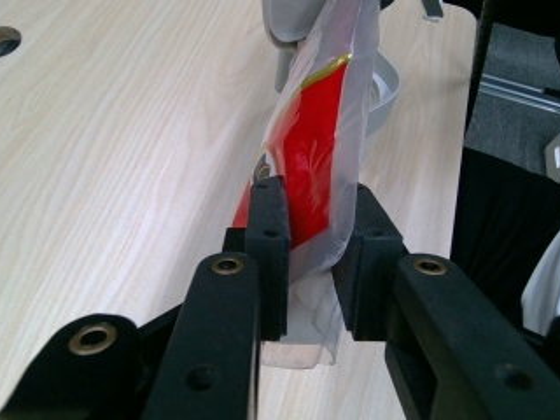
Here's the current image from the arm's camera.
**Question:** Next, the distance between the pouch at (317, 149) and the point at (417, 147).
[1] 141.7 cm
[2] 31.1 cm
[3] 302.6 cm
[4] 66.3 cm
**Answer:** 2

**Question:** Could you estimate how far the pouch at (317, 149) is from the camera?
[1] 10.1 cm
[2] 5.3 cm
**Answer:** 1

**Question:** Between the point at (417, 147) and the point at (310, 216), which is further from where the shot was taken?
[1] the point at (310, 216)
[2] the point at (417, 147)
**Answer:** 2

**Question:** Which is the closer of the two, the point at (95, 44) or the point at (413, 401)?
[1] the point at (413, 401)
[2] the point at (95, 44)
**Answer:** 1

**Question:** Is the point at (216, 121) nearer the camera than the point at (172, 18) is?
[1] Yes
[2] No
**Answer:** 1

